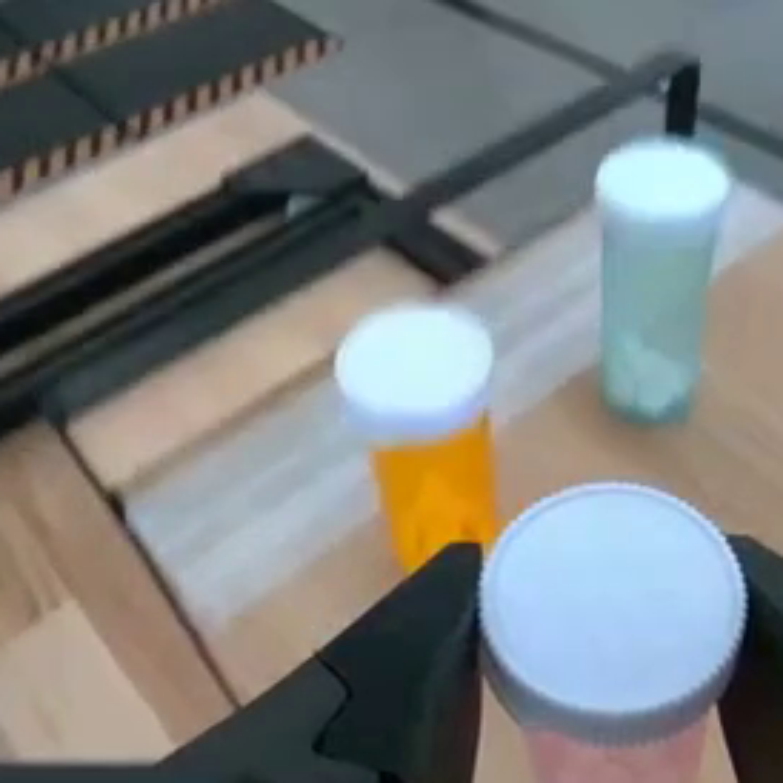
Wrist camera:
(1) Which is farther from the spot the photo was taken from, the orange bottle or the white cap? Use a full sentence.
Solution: For the orange bottle versus the white cap, the deeper object is the orange bottle.
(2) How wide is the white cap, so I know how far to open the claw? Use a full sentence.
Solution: A gripper closing on the white cap needs an opening of about 25 millimetres.
